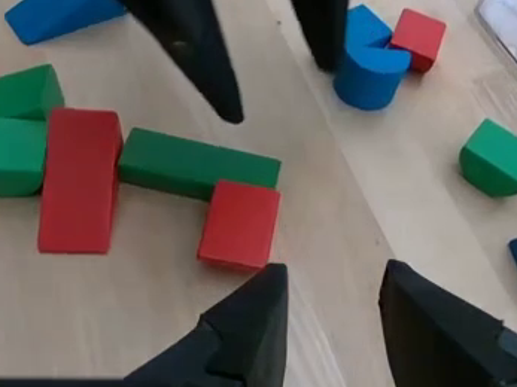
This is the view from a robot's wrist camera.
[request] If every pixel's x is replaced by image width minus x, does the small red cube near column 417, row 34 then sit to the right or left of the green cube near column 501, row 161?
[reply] right
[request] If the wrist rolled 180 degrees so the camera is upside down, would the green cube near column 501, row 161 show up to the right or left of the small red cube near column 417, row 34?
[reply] left
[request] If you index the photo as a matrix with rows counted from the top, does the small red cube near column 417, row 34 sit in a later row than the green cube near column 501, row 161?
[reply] no
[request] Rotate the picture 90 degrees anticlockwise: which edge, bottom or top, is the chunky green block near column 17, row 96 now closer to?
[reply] bottom
